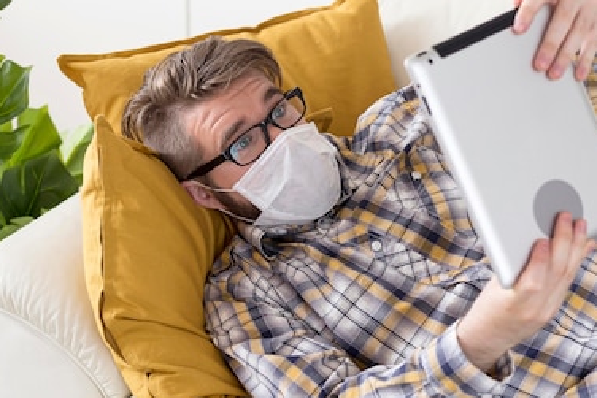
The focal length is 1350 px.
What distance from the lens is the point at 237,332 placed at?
1.70 meters

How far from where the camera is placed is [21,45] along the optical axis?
3788mm

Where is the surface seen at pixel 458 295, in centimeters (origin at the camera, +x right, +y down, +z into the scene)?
(20, 12, 169)

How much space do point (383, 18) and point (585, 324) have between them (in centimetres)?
75

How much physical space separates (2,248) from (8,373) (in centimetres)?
17

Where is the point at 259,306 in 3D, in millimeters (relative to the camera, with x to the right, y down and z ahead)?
(-50, 138, 1716)

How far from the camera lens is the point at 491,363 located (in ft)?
4.62

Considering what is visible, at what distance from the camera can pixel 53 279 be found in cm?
175

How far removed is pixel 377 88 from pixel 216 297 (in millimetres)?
509

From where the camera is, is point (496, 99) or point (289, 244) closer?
point (496, 99)

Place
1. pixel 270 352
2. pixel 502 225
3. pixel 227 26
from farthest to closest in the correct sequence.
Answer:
pixel 227 26 > pixel 270 352 > pixel 502 225

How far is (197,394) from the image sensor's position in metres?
1.65

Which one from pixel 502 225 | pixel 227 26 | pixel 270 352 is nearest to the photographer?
pixel 502 225

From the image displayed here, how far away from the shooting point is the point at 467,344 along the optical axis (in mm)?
1391

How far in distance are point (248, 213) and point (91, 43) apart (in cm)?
195

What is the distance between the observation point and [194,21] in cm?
351

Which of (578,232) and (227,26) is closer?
(578,232)

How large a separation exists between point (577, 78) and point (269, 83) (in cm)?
54

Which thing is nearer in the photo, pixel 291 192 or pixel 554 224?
pixel 554 224

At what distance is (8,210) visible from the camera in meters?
2.10

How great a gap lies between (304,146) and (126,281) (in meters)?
0.30

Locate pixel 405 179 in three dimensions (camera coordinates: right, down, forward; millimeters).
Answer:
(150, -27, 1891)

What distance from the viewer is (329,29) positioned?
213 cm
